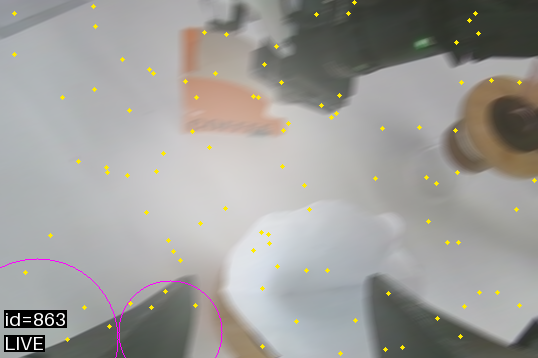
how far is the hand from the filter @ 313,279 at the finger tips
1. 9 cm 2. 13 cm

2.

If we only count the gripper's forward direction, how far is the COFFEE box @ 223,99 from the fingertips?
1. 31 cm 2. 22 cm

1.

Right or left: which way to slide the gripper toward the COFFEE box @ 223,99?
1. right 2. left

2.

